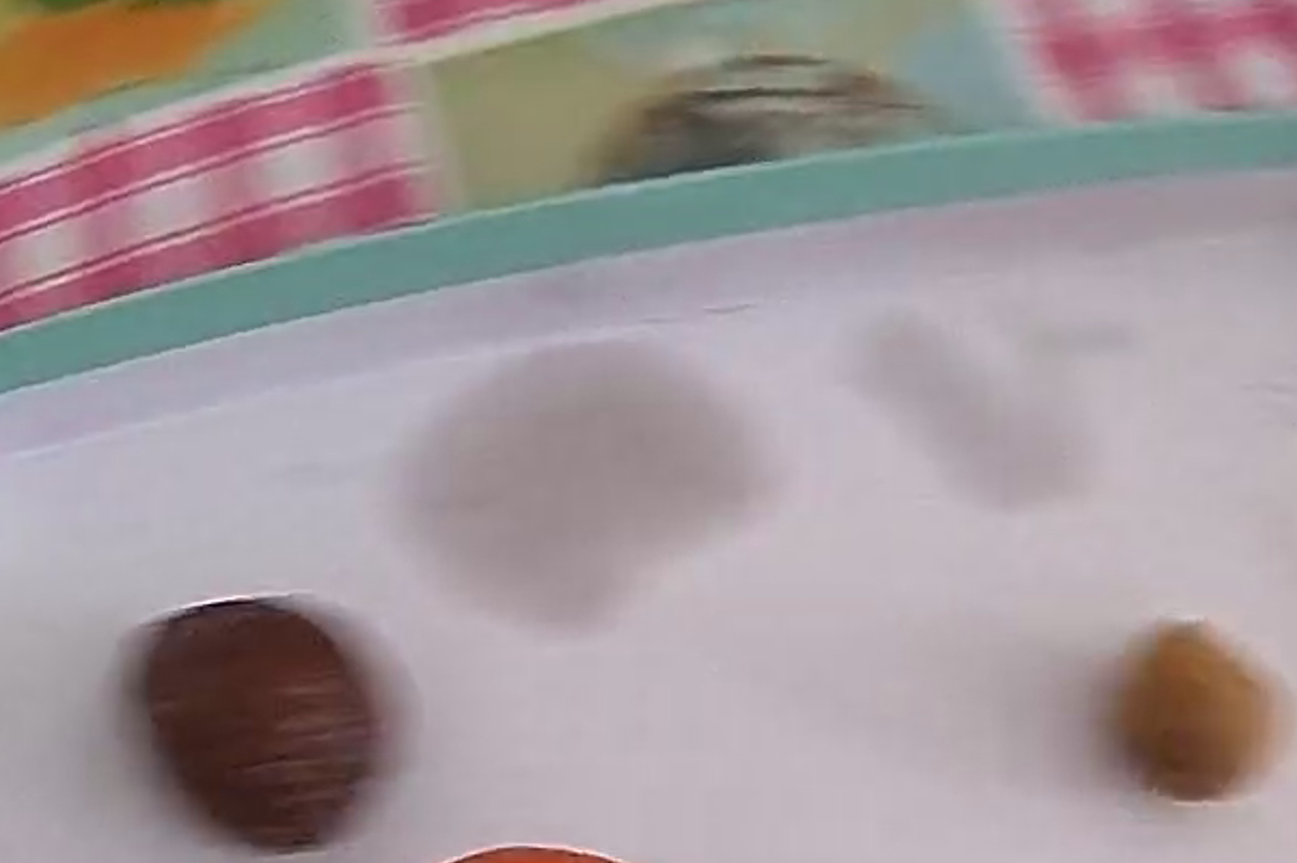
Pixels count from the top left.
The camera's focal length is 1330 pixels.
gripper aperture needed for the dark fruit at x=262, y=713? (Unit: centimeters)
Approximately 3.1 cm.

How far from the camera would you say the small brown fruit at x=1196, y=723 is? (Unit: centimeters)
Approximately 16.5 cm.

